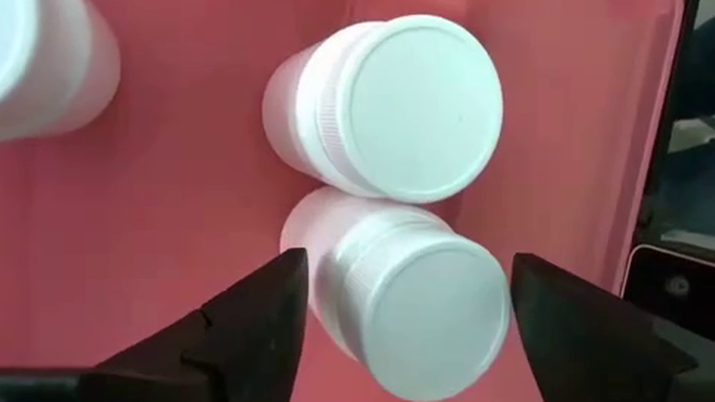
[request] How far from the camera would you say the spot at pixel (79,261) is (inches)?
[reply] ~5.6 in.
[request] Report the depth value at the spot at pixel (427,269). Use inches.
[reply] ~3.8 in.
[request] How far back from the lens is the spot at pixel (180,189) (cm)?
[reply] ~14.7 cm.
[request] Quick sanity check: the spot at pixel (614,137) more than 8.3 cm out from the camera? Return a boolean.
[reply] True
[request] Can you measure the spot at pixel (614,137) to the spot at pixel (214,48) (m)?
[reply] ~0.116 m.
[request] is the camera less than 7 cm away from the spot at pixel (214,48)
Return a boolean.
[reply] False
